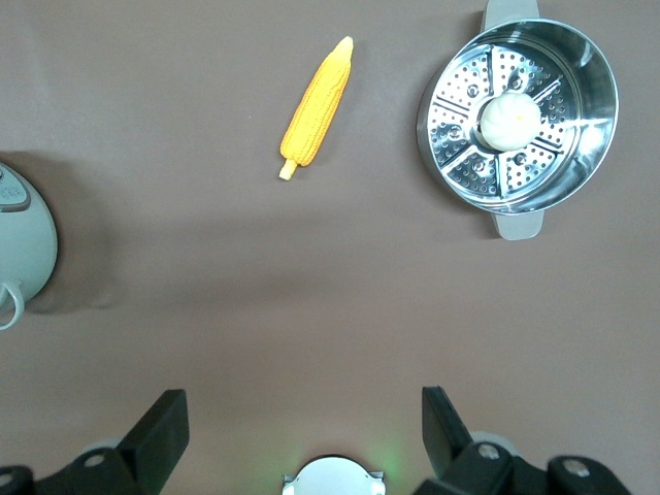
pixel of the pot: (588, 62)
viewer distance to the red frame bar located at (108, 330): Not visible.
